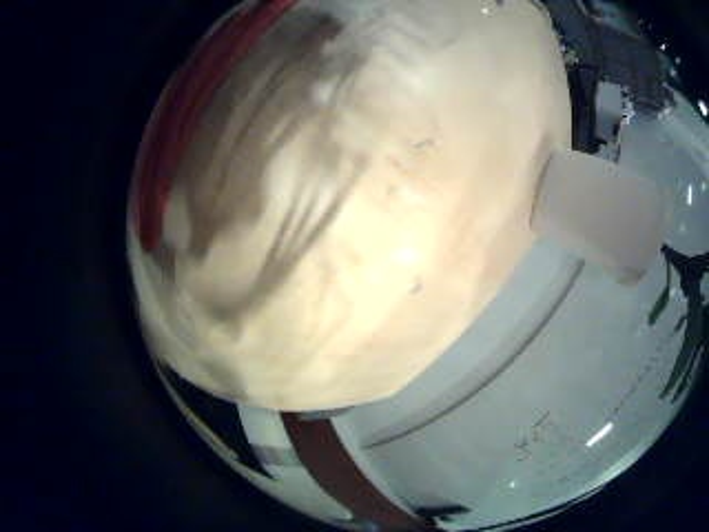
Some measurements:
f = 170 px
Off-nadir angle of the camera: 40 deg
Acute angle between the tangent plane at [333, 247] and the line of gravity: 90 deg
